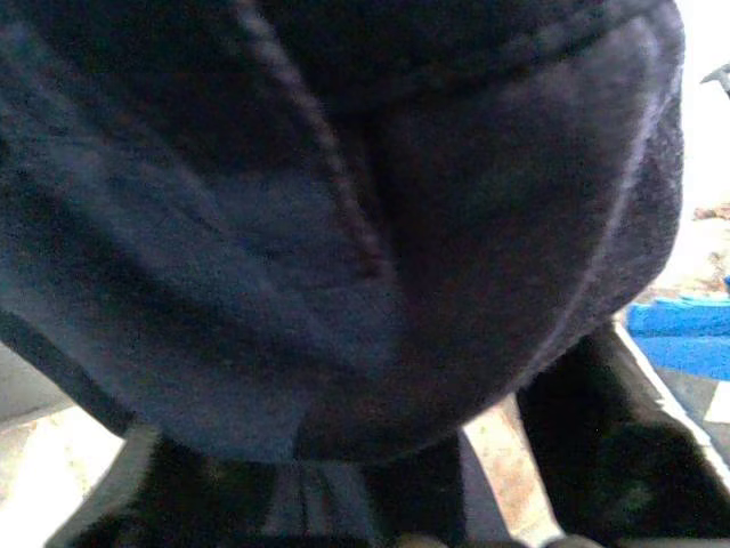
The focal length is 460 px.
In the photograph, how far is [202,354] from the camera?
2.20 inches

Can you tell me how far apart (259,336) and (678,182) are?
2.15 inches

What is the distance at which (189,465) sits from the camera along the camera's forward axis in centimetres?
6.3

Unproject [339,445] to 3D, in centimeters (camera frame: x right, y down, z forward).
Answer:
(-0.3, 2.1, 5.5)

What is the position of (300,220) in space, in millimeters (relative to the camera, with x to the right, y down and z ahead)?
(-7, -5, 51)

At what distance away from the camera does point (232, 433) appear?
0.186ft

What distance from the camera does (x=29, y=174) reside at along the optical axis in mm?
53

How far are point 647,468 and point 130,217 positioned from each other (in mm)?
71

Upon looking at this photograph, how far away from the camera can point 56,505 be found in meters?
0.65

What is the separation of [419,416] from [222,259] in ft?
0.10

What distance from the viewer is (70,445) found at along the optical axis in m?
0.68

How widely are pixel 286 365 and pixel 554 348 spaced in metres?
0.03

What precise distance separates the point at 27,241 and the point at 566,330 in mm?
65

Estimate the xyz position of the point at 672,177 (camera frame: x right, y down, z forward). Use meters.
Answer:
(0.038, -0.011, 0.056)

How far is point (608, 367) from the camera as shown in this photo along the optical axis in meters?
0.06

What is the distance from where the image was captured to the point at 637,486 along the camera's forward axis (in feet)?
0.20

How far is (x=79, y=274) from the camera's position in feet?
0.18
